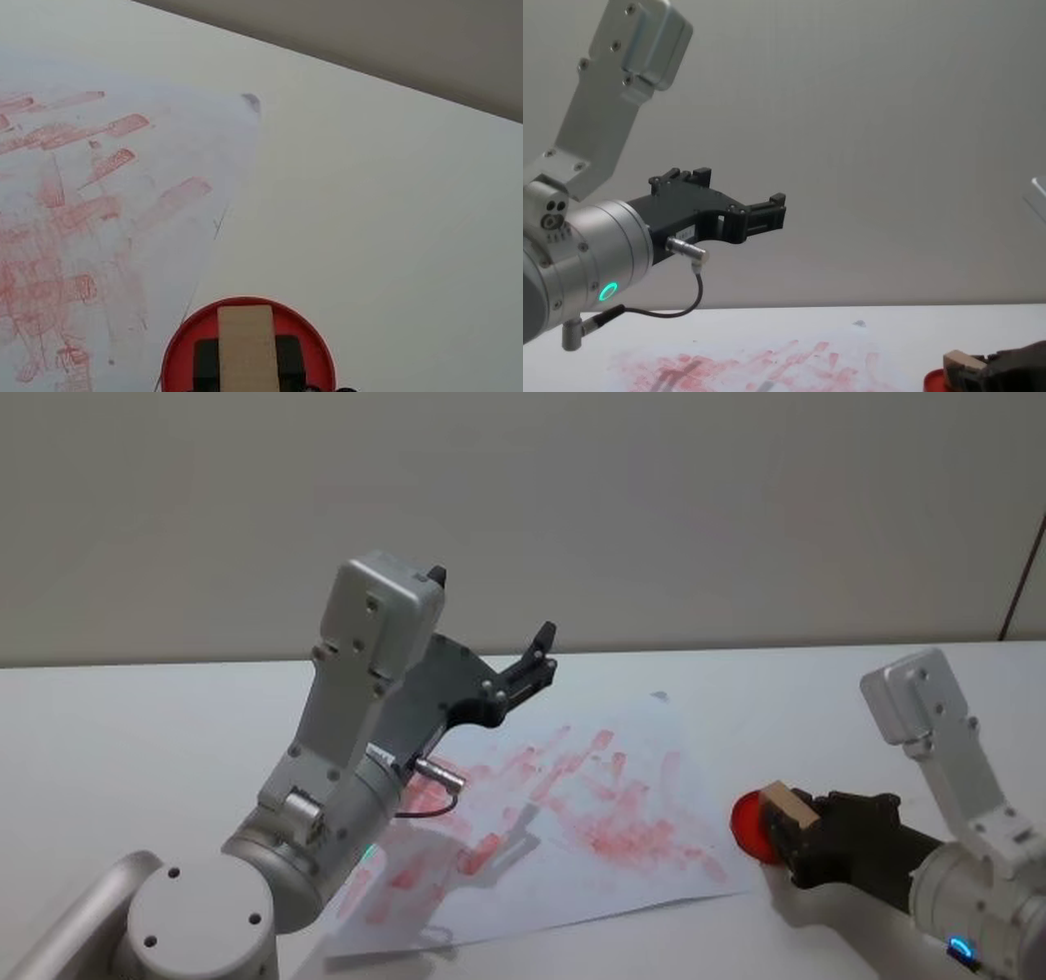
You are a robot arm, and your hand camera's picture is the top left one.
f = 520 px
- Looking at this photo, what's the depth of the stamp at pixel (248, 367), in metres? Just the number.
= 0.149
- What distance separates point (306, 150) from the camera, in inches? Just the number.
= 11.1
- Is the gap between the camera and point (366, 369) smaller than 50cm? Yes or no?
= yes
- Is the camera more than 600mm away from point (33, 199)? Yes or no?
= no
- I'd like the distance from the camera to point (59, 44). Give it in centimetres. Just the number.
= 31.6
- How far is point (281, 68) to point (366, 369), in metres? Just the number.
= 0.183
